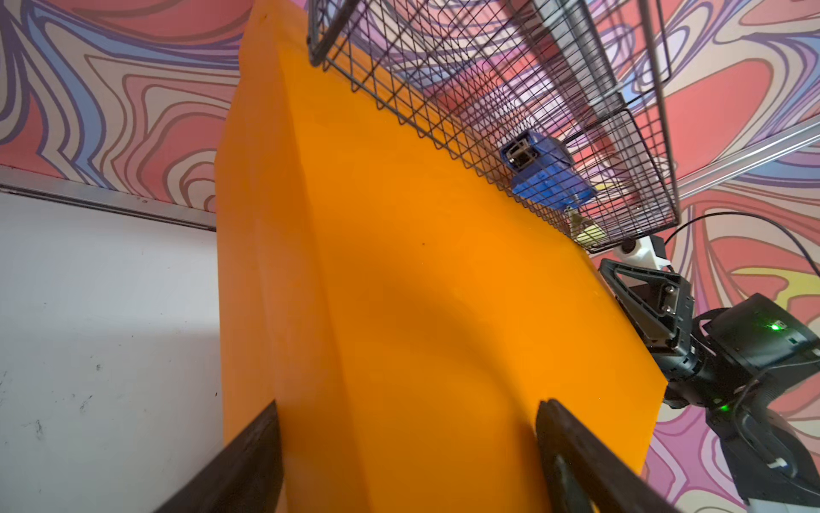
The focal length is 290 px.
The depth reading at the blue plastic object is 0.208m.
